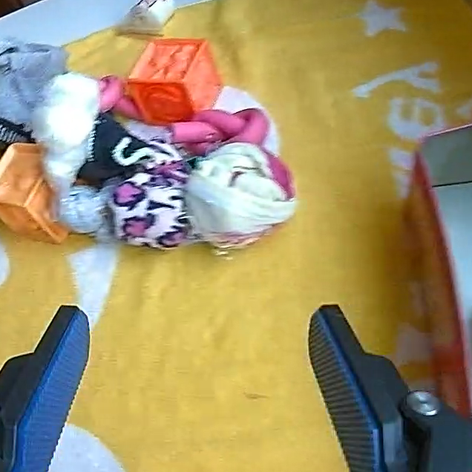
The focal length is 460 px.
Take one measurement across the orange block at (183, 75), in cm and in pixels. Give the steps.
Physical size: about 7.3 cm
Endpoints: (128, 94), (214, 65)
Size in pixels = sqrt((214 - 128)^2 + (94 - 65)^2) = 91 px
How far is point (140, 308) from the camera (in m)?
0.280
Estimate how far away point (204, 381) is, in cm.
24.2
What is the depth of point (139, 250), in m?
0.306
